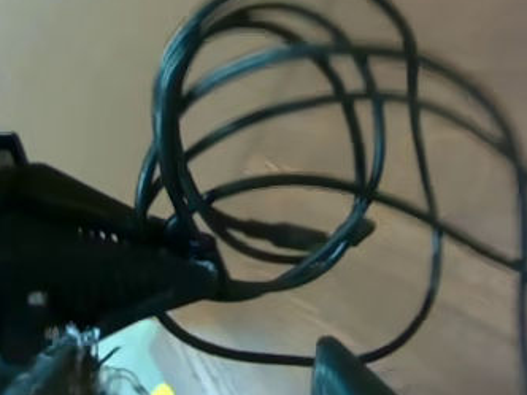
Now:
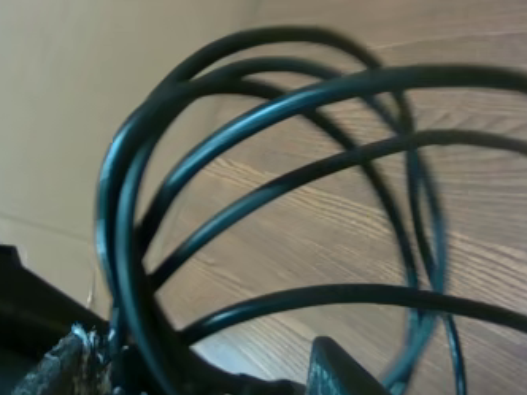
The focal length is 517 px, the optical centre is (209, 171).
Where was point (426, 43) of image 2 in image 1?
[500, 71]
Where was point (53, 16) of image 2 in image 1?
[125, 7]
